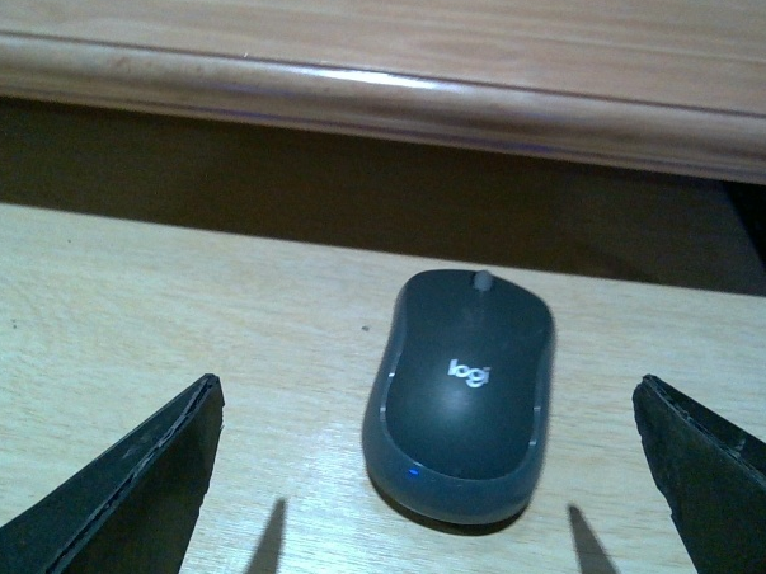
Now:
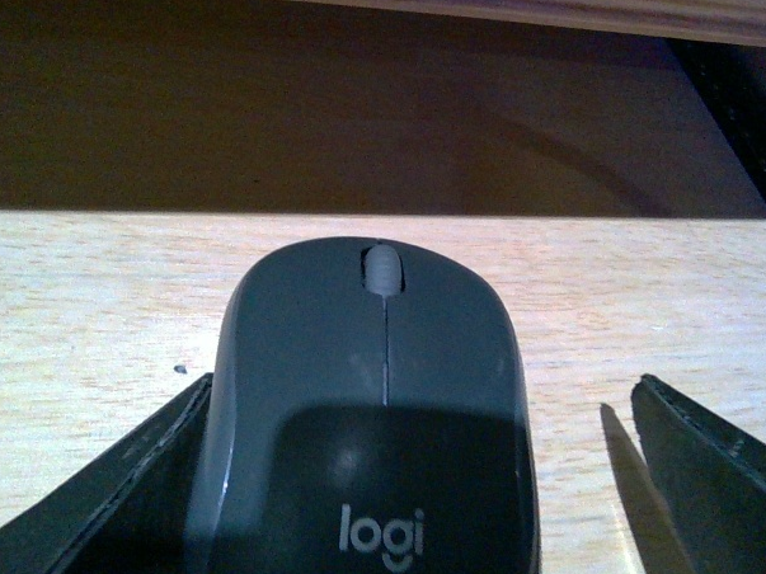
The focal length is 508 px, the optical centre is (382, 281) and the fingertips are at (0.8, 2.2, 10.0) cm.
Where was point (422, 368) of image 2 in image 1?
[499, 320]
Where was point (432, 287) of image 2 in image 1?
[508, 293]
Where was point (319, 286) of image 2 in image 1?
[448, 284]
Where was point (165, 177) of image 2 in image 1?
[368, 231]
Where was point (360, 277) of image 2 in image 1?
[470, 282]
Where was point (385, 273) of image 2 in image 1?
[483, 282]
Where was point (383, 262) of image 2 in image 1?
[483, 278]
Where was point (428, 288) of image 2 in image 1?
[506, 292]
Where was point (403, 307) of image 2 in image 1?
[491, 296]
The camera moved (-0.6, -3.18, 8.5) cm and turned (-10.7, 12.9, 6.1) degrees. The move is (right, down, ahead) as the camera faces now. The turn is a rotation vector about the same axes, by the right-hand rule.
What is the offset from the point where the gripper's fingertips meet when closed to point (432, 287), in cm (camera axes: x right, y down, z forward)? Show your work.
Same point in image 1: (508, 293)
Lens distortion: small
With the camera's turn undone = (508, 293) rotated by (10.7, -12.9, -6.1) degrees = (388, 191)
Shift in y = 191 − 287 = -96 px
Pixels from centre = 191 − 281 = -90 px
Depth = (focal length × move down − pixels from centre × move ahead) ÷ shift = (508 × (-3.18) − (-90) × 8.5) ÷ (-96) = (-1615.44 − (-765)) ÷ (-96) = -850.44 ÷ (-96) = 8.9 cm
Right of the camera = (x − centre x) × depth ÷ focal length = (432 − 382) × 8.9 ÷ 508 = 0.9 cm
Down from the camera = (y − centre y) × depth ÷ focal length = (287 − 281) × 8.9 ÷ 508 = 0.1 cm
Offset = (right, down, depth) − fingertips = (0.9, 0.1, 8.9) − (0.8, 2.2, 10.0) = (0.1, -2.1, -1.1) cm
Is that point where the fingertips would close? no
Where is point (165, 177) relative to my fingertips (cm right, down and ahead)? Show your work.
Same point in image 1: (368, 231)
Lens distortion: small
With the camera's turn undone = (368, 231) rotated by (10.7, -12.9, -6.1) degrees = (237, 137)
Shift in x = 237 − 165 = 72 px
Pixels from centre = 237 − 382 = -145 px
Depth = (focal length × move right − pixels from centre × move ahead) ÷ shift = (508 × (-0.6) − (-145) × 8.5) ÷ 72 = (-304.8 − (-1232.5)) ÷ 72 = 927.7 ÷ 72 = 12.9 cm
Right of the camera = (x − centre x) × depth ÷ focal length = (165 − 382) × 12.9 ÷ 508 = -5.5 cm
Down from the camera = (y − centre y) × depth ÷ focal length = (177 − 281) × 12.9 ÷ 508 = -2.6 cm
Offset = (right, down, depth) − fingertips = (-5.5, -2.6, 12.9) − (0.8, 2.2, 10.0) = (-6.3, -4.8, 2.9) cm
Is that point where the fingertips would close? no
